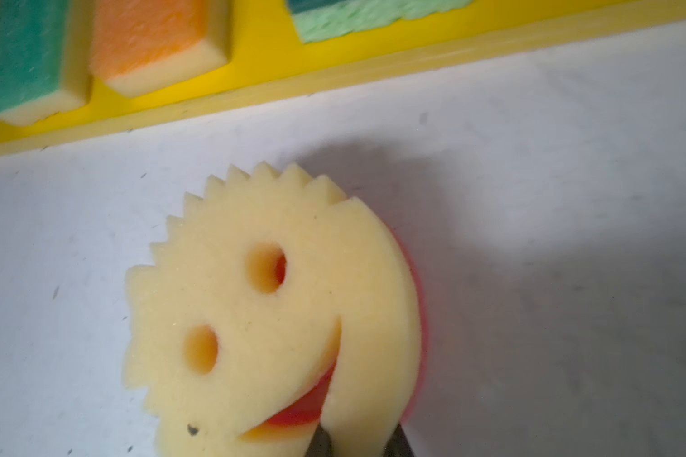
How far from the tips of my gripper is the round smiley sponge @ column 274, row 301? Use metres. Digits only. -> 0.046
